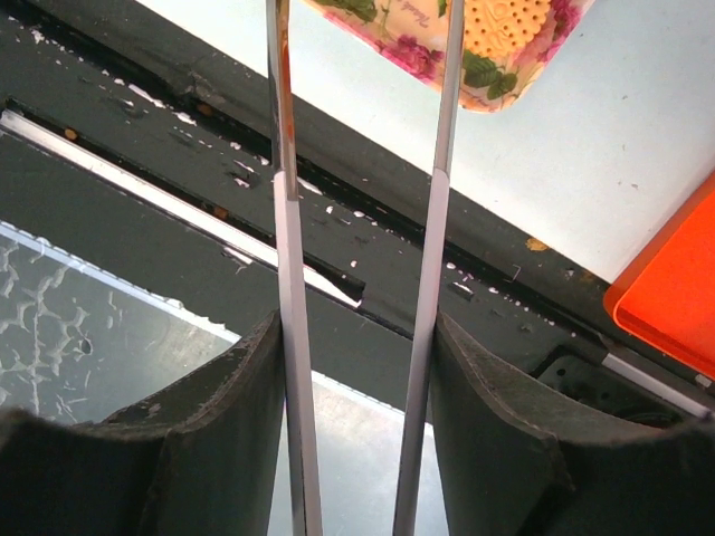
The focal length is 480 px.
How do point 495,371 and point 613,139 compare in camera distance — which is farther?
point 613,139

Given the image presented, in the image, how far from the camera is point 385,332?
1.063 ft

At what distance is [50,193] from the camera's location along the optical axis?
0.287 m

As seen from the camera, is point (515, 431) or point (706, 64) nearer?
point (515, 431)

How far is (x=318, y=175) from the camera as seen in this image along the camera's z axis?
28.6 cm

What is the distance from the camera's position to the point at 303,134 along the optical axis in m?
0.274

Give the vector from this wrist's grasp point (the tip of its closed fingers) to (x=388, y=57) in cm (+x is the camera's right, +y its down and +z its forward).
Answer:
(1.5, -11.9, 8.4)

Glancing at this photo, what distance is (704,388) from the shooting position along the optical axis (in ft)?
1.146

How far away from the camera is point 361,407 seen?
35.6 cm

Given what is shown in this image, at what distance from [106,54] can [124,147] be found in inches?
1.95

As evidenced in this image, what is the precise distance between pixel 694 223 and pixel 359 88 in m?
0.213

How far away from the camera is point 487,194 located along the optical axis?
28.1 centimetres

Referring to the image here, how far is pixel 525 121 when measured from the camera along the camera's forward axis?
261 mm

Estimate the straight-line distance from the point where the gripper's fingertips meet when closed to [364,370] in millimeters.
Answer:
197

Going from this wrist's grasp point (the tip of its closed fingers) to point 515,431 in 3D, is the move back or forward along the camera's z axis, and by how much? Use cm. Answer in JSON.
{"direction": "back", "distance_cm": 8.3}

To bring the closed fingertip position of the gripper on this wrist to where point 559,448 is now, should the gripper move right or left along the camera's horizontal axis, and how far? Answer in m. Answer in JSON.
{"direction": "right", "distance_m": 0.022}

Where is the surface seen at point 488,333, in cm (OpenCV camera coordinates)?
(8.9, 4.4, 32.3)

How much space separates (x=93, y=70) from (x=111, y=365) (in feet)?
0.659

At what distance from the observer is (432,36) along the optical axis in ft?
0.790

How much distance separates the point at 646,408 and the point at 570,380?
61 millimetres

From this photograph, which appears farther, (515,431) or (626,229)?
(626,229)

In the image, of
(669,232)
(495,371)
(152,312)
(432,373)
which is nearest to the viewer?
(495,371)

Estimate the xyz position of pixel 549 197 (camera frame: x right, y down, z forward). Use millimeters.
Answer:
(112, -42, 280)

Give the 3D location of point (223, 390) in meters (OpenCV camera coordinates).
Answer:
(-0.024, 0.022, 0.087)

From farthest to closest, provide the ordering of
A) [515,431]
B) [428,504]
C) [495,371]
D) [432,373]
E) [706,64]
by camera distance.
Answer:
[428,504] → [706,64] → [432,373] → [495,371] → [515,431]

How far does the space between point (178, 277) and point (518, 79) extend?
23.1 cm

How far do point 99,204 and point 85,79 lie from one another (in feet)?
0.233
